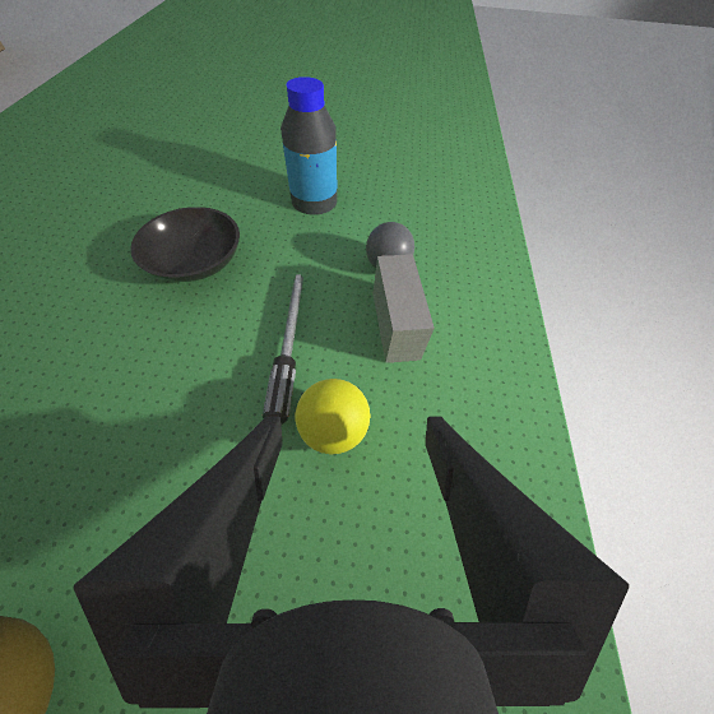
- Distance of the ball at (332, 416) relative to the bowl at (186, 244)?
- about 23.5 cm
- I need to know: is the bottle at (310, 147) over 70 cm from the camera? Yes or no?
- no
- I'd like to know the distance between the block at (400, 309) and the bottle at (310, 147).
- about 17.5 cm
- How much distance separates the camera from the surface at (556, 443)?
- about 22.1 cm
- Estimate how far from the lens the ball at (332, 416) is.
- about 17.7 cm
